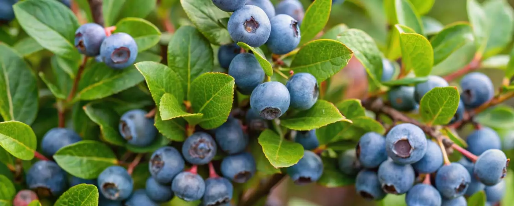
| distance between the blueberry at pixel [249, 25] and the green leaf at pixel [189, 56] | 3 centimeters |
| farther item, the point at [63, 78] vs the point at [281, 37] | the point at [63, 78] |
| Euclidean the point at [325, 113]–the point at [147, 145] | 7 centimeters |
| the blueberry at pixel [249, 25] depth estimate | 21 centimeters |
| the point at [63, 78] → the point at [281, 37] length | 9 centimeters |
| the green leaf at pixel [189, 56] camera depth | 23 centimeters |
